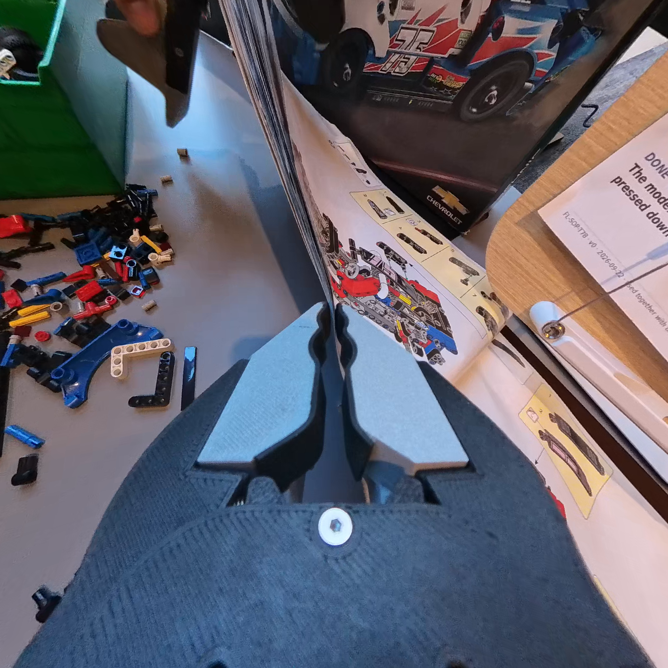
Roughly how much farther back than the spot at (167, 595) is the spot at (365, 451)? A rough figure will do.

3cm more distance.

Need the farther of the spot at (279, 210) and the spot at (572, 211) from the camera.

The spot at (279, 210) is further.

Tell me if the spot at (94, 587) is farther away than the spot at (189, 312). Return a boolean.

false

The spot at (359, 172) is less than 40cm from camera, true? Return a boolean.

true

